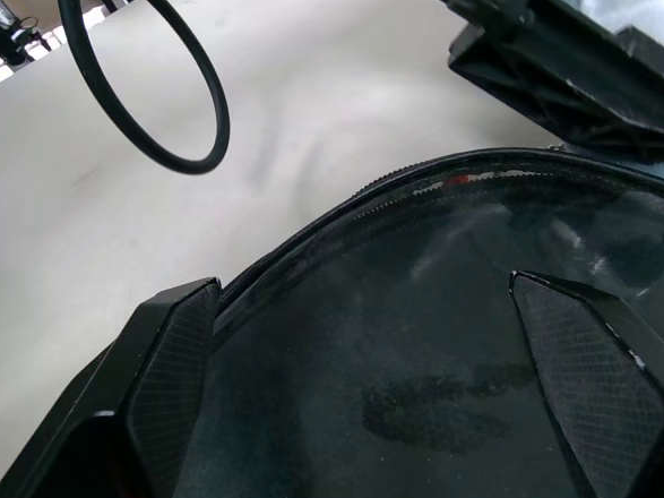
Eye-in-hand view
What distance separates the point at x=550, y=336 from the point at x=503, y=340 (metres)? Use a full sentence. Measured point to point, the point at x=550, y=336 and the point at x=503, y=340 are 0.023 metres apart.
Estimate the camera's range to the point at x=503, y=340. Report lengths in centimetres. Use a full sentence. The z-distance from the camera to the point at x=503, y=340 is 10.9 centimetres.
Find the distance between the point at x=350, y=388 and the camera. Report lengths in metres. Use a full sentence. The distance between the lens and the point at x=350, y=388 is 0.111 metres.
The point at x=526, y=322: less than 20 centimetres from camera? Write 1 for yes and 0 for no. 1
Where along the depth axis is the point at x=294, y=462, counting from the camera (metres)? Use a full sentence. The point at x=294, y=462 appears at a camera distance of 0.104 metres.
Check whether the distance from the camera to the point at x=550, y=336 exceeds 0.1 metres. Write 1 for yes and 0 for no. 0
